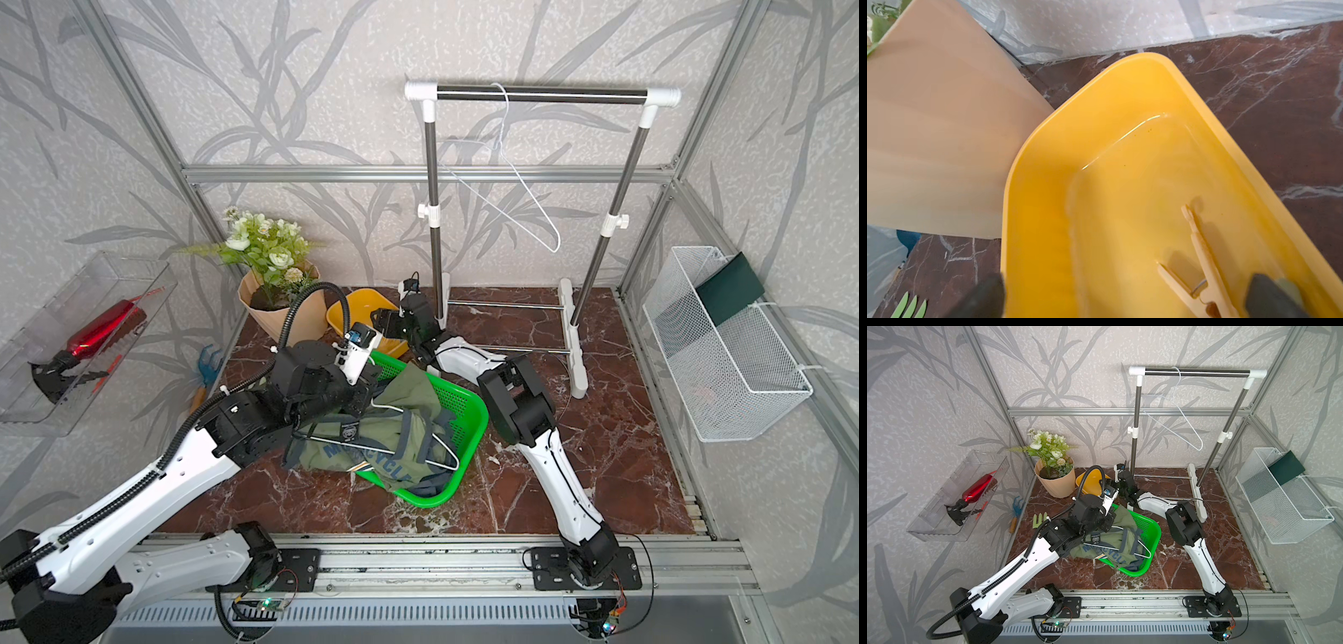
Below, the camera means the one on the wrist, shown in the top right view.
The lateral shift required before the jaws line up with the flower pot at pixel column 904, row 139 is 145mm to the left.
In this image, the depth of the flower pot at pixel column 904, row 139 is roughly 186mm.
